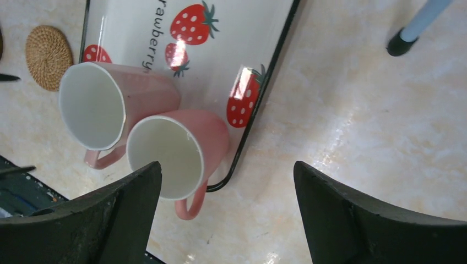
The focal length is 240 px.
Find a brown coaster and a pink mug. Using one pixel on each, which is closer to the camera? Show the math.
Brown coaster: pixel (49, 58), depth ≈ 37.0 cm
Pink mug: pixel (99, 121), depth ≈ 23.8 cm
Depths: 23.8 < 37.0
Closer: pink mug
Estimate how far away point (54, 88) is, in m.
0.383
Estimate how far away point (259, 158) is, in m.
0.301
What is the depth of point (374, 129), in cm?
25.3
